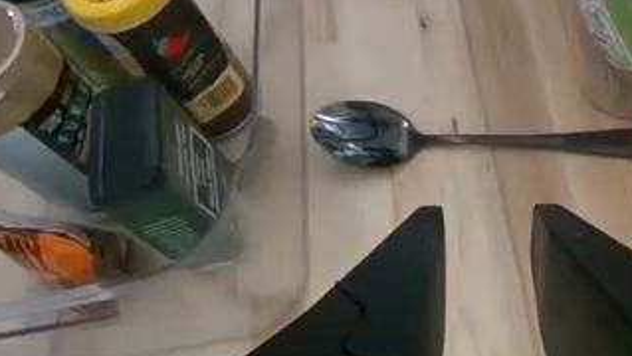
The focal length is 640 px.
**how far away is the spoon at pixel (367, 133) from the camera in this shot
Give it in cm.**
32.6 cm

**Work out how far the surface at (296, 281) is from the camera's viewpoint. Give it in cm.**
32.2 cm

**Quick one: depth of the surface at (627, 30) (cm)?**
25.4 cm

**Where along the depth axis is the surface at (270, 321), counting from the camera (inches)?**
12.5 in

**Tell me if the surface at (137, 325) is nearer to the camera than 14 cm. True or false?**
False

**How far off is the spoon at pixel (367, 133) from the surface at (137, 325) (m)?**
0.145 m

